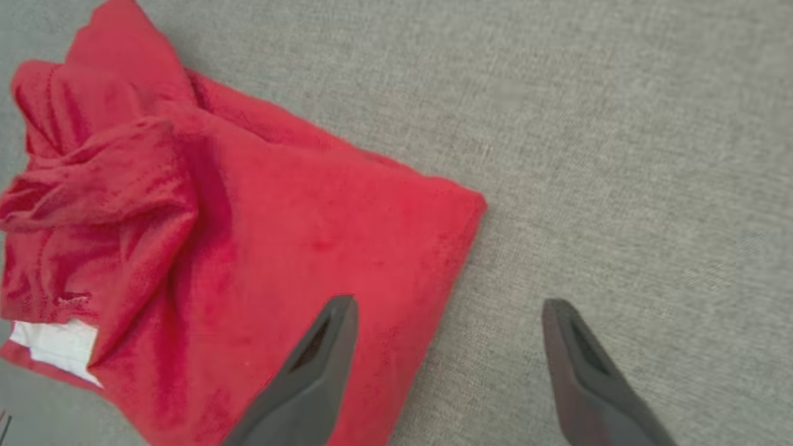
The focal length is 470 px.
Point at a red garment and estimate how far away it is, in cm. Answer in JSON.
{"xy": [193, 214], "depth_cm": 16.7}
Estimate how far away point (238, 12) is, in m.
0.231
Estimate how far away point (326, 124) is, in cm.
20.5
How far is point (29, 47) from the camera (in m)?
0.287
